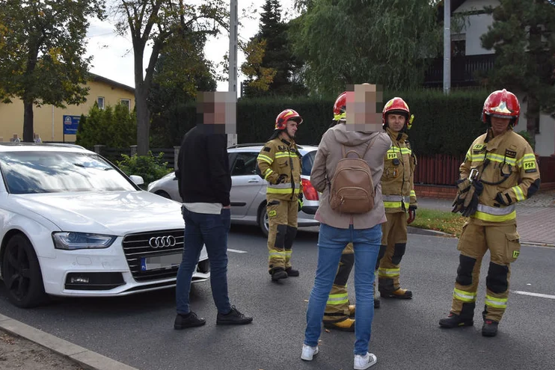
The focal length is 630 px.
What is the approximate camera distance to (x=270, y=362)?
4538 millimetres

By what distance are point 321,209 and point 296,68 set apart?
37718 millimetres

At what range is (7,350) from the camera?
4.70 meters

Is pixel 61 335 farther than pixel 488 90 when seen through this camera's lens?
No

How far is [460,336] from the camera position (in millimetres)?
5080

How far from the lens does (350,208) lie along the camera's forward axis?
4.08 m

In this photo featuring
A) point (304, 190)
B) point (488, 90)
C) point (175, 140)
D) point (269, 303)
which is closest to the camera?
point (269, 303)

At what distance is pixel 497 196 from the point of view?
4822 millimetres

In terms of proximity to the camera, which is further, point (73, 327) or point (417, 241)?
point (417, 241)

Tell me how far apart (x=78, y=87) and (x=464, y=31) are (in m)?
17.3

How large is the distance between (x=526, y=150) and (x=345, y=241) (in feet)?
5.78

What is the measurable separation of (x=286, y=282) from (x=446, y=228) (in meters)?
5.73

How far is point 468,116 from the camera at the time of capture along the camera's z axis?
694 inches

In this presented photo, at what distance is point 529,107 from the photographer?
2098 cm

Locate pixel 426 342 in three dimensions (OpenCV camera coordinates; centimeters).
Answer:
(118, 125, 494)

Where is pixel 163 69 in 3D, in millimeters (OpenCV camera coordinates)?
(-4623, -4689, 26038)

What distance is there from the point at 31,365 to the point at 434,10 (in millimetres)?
23633

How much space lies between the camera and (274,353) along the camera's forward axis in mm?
4724

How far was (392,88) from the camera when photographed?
25.3 meters

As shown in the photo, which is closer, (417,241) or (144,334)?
(144,334)

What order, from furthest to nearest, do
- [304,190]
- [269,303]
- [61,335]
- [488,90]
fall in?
[488,90]
[304,190]
[269,303]
[61,335]

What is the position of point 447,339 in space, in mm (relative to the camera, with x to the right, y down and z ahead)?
(1363, 1241, 5009)

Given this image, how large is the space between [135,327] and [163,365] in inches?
39.6
